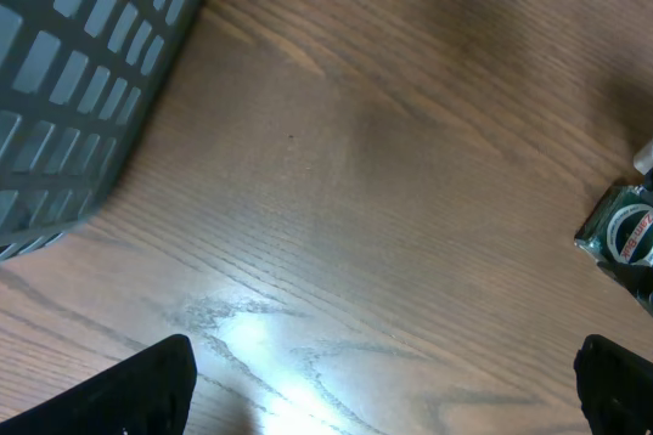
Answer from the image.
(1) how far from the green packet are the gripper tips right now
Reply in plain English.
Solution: Straight-line range from the fingertips to the green packet: 0.306 metres.
